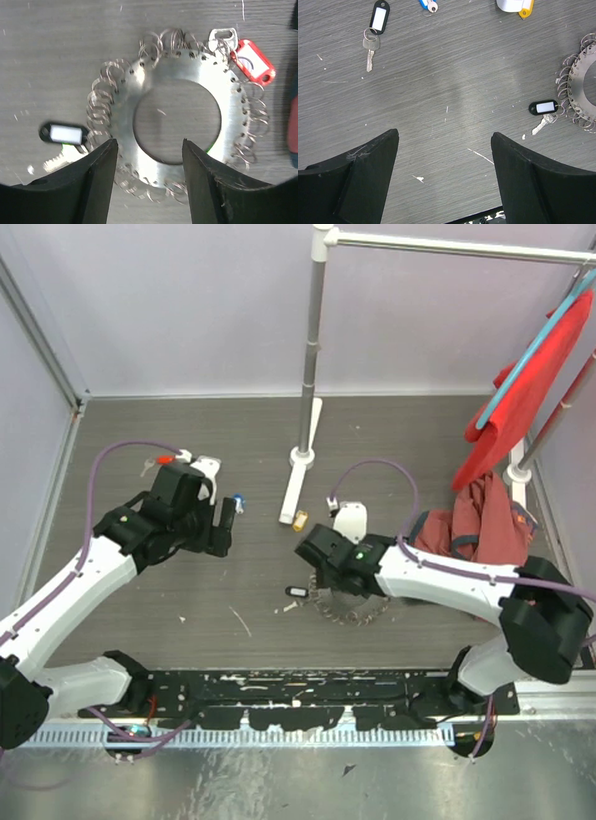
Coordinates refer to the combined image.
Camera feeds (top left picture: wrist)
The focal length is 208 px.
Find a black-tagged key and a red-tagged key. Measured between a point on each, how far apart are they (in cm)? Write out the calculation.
Black-tagged key: pixel (65, 133), depth ~ 20.3 cm
Red-tagged key: pixel (253, 64), depth ~ 18.5 cm
Difference in the image plane ~ 18.8 cm
Depth difference = 20.3 - 18.5 = 1.8 cm
Straight-line distance = sqrt(difference in the image plane**2 + depth difference**2) = sqrt(18.8**2 + 1.8**2) = 18.9 cm
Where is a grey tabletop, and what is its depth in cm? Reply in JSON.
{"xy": [40, 44], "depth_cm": 18.5}
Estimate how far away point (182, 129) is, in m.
0.204
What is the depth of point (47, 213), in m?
0.055
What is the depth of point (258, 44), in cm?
18.5
